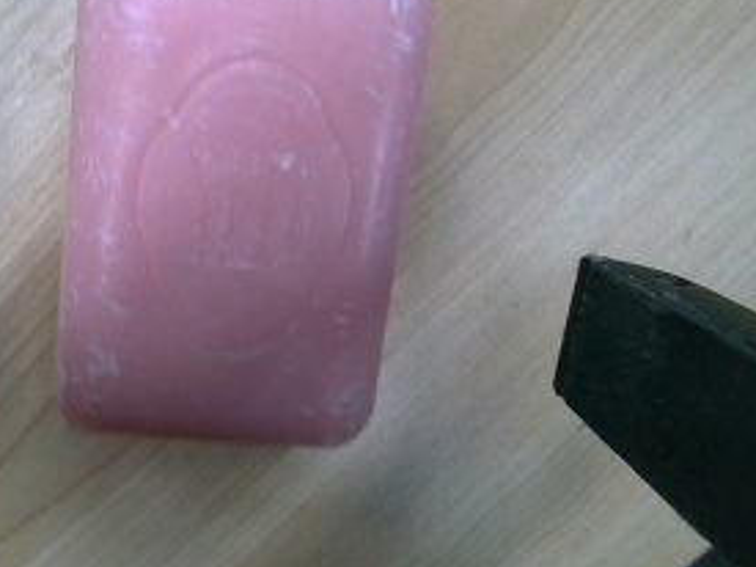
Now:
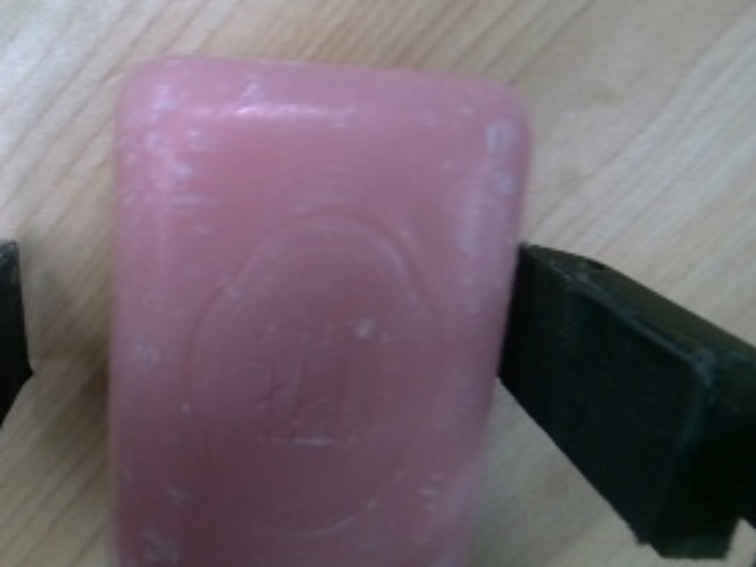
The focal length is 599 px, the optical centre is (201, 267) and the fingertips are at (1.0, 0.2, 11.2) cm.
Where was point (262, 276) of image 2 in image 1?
[199, 109]
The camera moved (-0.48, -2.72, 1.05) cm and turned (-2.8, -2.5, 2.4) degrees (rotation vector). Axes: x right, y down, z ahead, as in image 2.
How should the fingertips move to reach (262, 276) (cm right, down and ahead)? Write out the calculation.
In image 1: (199, 109)
Lens distortion: small
Corrected for the turn = (199, 109) rotated by (2.8, 2.5, -2.4) degrees = (218, 77)
Parallax in y = 77 − 276 = -199 px
Pixels from centre = 77 − 267 = -190 px
Depth = (focal length × move down − pixels from centre × move ahead) ÷ parallax = (599 × (-2.72) − (-190) × 1.05) ÷ (-199) = (-1629.28 − (-199.5)) ÷ (-199) = -1429.78 ÷ (-199) = 7.2 cm
Right of the camera = (x − centre x) × depth ÷ focal length = (262 − 201) × 7.2 ÷ 599 = 0.7 cm
Down from the camera = (y − centre y) × depth ÷ focal length = (276 − 267) × 7.2 ÷ 599 = 0.1 cm
Offset = (right, down, depth) − fingertips = (0.7, 0.1, 7.2) − (1.0, 0.2, 11.2) = (-0.3, -0.1, -4.0) cm
Would the fingertips close on that exact spot? maybe
